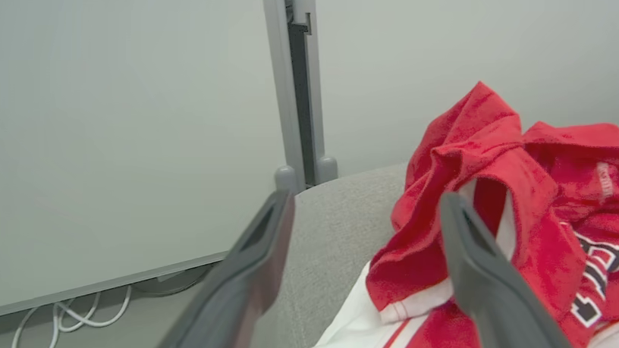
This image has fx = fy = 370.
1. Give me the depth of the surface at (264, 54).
approximately 61 cm
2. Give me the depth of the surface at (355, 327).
approximately 23 cm
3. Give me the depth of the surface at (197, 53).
approximately 59 cm
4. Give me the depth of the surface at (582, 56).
approximately 75 cm
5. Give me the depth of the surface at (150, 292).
approximately 80 cm
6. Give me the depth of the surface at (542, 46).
approximately 72 cm
